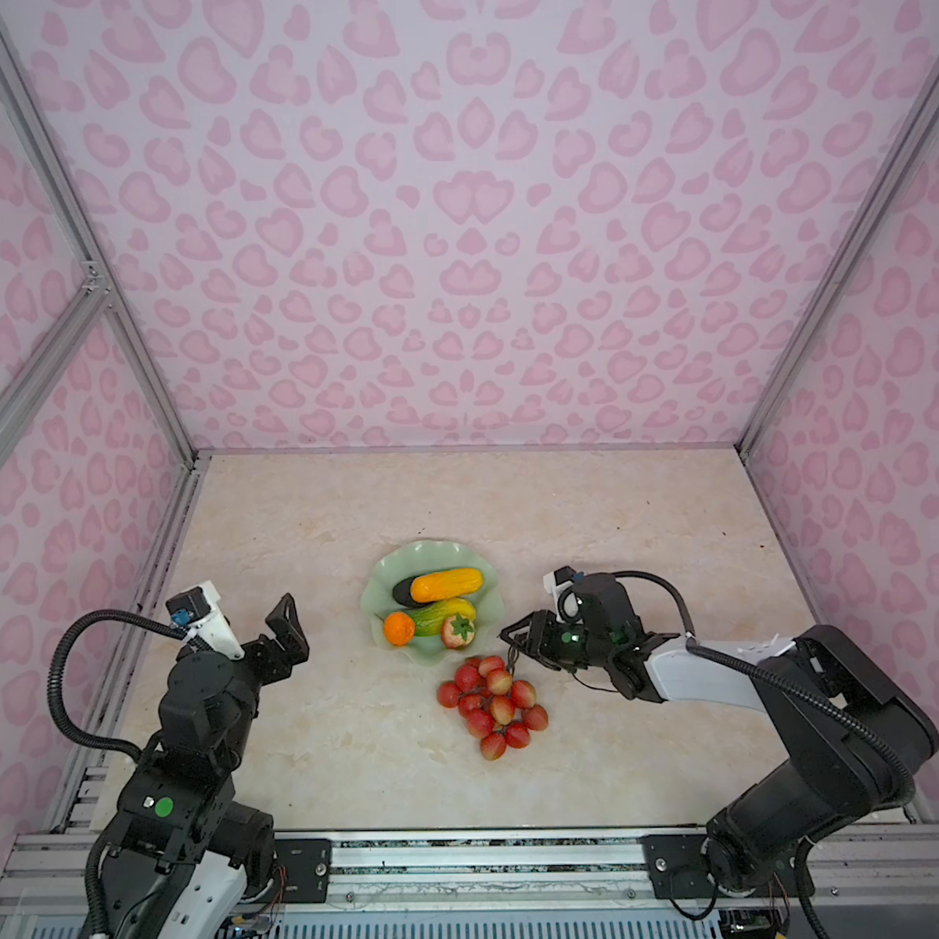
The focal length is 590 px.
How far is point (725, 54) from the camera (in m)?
0.758
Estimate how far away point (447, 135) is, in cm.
83.6
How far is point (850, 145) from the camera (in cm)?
83.0
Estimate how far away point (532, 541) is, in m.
1.079
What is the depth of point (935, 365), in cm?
82.0
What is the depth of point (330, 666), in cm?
93.4
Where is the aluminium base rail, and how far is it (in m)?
(893, 880), 0.742 m
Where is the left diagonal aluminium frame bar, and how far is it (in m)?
(91, 297), 0.904 m
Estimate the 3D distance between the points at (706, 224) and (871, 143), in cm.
22.3
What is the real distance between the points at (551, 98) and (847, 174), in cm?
45.8
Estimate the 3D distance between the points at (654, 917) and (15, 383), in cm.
105.8
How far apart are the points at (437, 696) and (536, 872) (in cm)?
25.9
